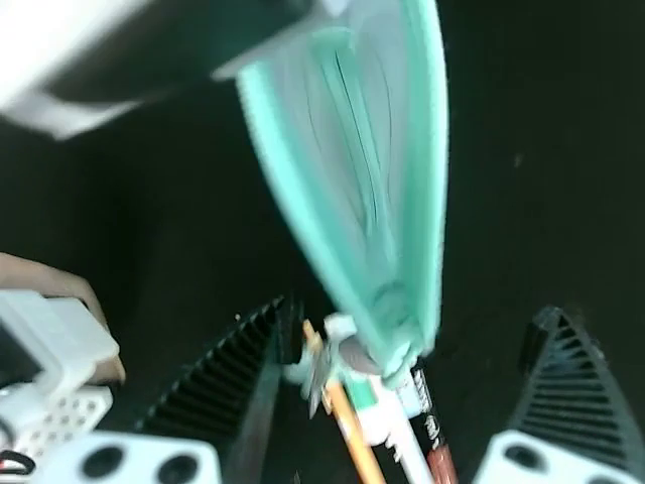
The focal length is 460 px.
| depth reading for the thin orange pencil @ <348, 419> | 30.5 centimetres. |
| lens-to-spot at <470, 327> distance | 33.8 centimetres. |
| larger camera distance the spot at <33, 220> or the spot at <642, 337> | The spot at <642, 337>. |
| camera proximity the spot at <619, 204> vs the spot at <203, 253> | The spot at <203, 253>. |
